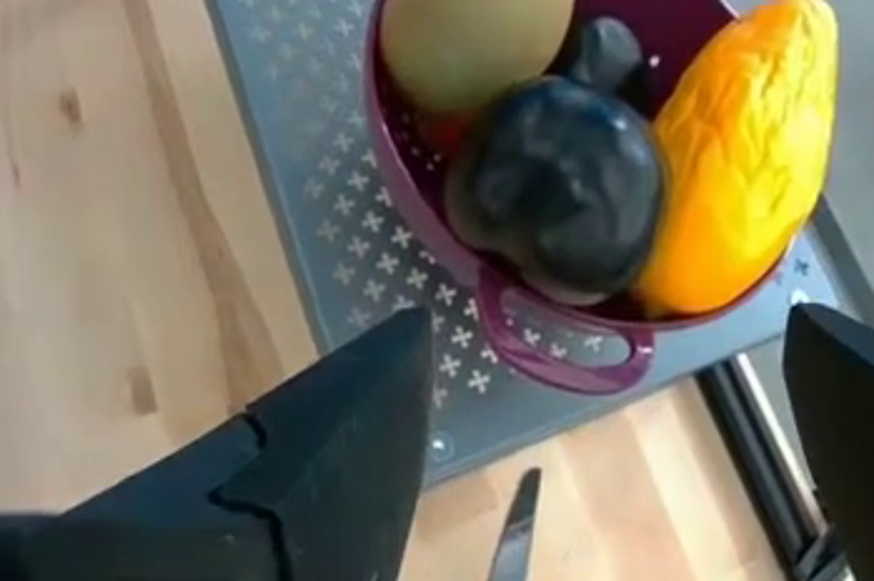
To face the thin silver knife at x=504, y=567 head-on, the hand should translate 3 cm to the left and 24 cm down.
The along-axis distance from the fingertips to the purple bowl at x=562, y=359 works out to 9 cm.
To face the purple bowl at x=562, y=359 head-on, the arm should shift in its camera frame down.
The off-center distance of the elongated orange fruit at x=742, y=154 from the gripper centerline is 4 cm to the right.
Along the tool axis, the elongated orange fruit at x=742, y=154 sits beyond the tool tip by 12 cm.
